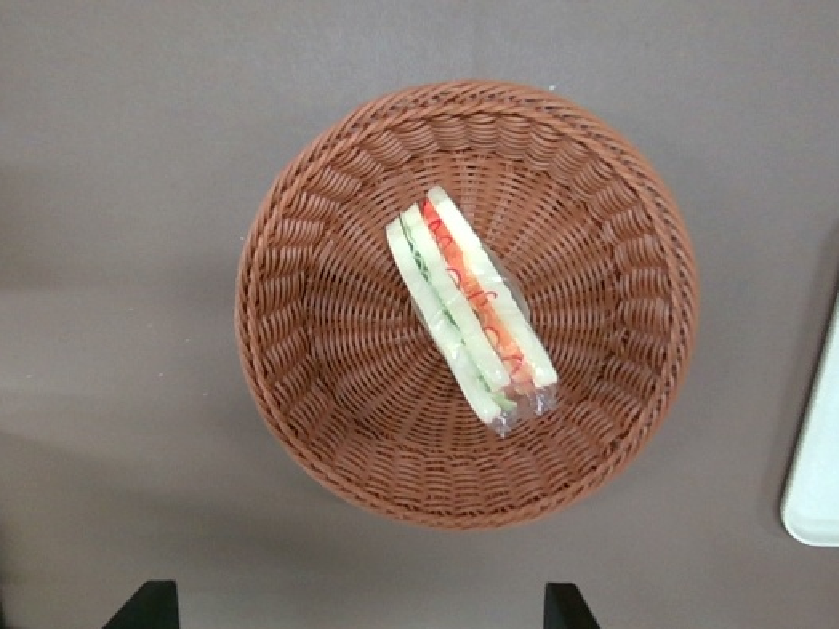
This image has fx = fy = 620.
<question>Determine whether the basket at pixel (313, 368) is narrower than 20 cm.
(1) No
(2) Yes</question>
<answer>(1)</answer>
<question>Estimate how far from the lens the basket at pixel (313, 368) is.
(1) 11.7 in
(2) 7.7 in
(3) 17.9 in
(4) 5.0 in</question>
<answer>(3)</answer>
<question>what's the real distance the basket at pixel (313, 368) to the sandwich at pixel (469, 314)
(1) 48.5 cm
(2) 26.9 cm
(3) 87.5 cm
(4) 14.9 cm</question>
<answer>(4)</answer>
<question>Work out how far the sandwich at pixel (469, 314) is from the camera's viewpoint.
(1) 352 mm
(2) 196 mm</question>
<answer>(1)</answer>
